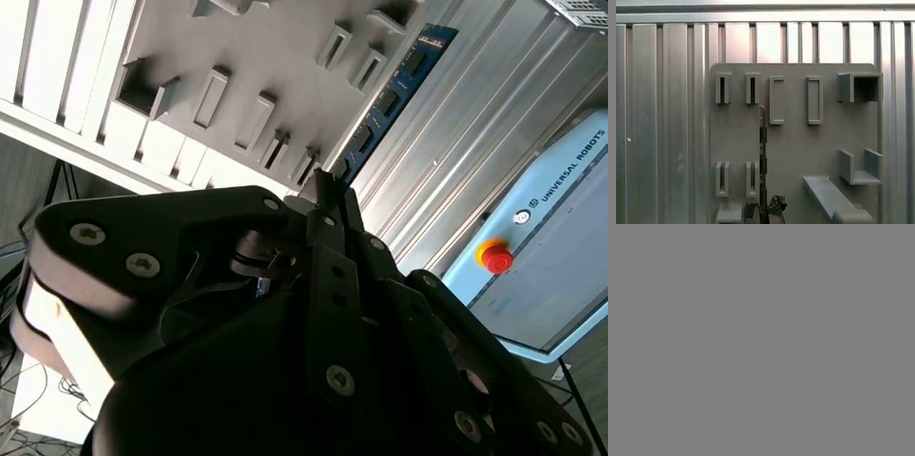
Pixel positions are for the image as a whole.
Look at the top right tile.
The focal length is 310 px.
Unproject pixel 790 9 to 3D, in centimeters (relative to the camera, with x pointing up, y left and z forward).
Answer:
(13.2, -3.2, 38.9)

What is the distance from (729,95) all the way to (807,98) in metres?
0.10

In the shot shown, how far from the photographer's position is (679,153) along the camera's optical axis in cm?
38.9

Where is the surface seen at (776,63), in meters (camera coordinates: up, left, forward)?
(0.060, -0.013, 0.383)

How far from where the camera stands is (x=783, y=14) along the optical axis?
1.267ft

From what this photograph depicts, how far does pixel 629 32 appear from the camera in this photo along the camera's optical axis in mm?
379

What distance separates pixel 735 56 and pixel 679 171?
0.532ft

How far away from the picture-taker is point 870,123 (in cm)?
39.7

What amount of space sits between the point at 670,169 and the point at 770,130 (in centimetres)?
13.6

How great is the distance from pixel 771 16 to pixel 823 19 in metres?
0.07

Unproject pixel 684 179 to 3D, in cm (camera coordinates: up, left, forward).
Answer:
(-8.4, 10.2, 39.2)

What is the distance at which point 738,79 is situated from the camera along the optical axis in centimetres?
38.1

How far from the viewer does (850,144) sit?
0.40m

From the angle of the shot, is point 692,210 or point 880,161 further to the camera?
point 692,210

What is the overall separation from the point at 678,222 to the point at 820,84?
9.74 inches

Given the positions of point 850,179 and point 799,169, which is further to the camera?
point 799,169

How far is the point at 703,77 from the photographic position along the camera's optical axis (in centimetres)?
38.4

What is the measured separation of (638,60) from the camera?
37.8 cm

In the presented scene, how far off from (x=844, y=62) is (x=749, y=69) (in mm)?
120

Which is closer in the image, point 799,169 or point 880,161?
point 880,161

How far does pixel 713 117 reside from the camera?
0.38 metres
